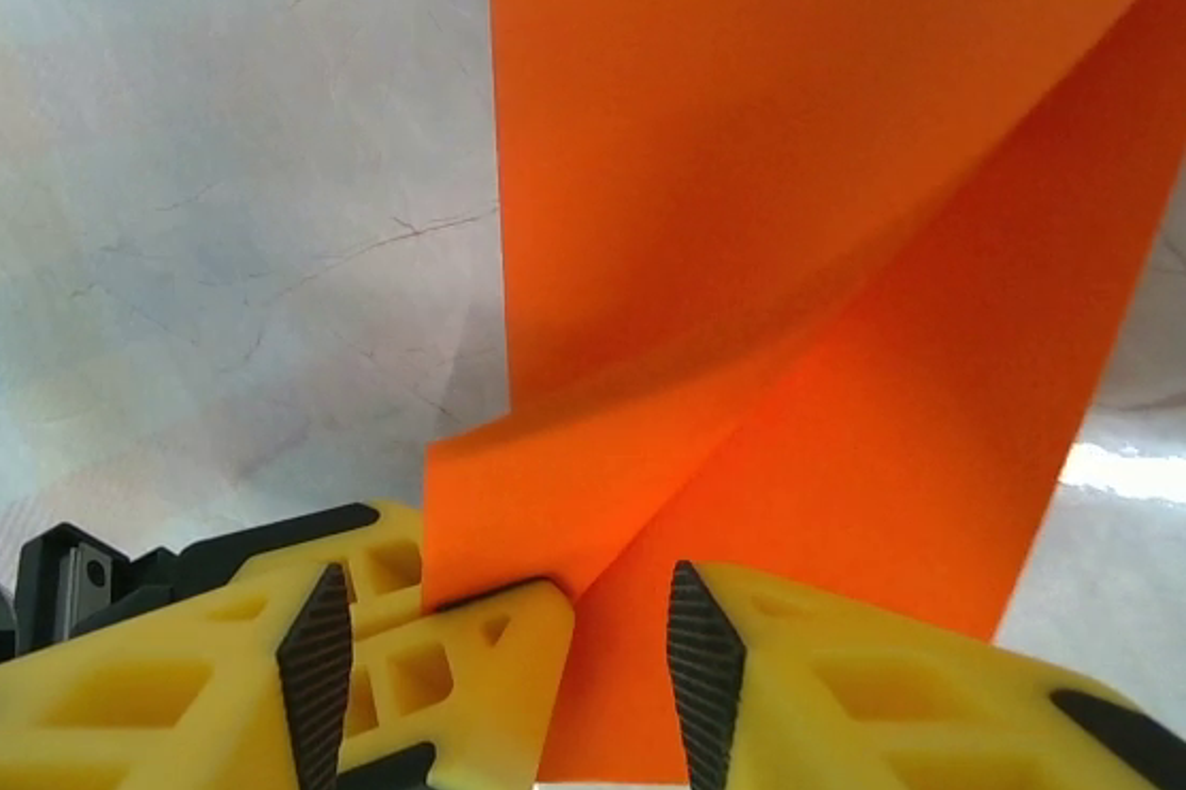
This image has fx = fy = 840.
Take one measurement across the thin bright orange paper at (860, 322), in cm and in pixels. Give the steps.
Real size: about 9.5 cm
Edge pixels: (507, 322), (1116, 322)
Size in pixels = 1116 - 507 = 609 px
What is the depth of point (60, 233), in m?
0.296
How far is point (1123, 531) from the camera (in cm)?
10.6
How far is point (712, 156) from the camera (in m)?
0.124
